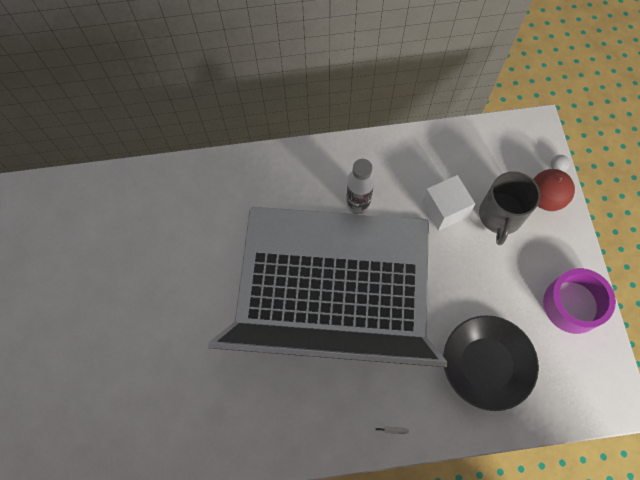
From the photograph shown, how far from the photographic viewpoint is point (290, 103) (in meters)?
1.40

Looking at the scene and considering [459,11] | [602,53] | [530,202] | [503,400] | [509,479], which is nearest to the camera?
[503,400]

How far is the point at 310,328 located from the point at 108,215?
403 mm

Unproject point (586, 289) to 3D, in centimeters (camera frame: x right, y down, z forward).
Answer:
(43.4, 8.1, 99.4)

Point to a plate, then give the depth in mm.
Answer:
[491,363], 950 mm

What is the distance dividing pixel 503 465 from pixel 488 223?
85.4cm

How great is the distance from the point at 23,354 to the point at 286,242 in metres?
0.45

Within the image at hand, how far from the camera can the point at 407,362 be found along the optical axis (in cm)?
77.3

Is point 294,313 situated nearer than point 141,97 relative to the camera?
Yes

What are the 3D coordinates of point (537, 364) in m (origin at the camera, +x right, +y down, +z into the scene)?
(0.331, 0.190, 0.928)

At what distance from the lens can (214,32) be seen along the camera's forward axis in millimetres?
1143

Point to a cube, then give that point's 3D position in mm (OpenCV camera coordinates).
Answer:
(448, 202), at (208, -61, 987)

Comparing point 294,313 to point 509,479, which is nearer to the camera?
point 294,313

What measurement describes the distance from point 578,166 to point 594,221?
18.4 cm

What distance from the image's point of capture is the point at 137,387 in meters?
0.95

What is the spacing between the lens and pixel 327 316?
3.180ft

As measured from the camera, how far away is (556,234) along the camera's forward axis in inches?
40.45

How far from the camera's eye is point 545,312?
3.218 ft

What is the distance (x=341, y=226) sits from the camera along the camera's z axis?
3.358 ft
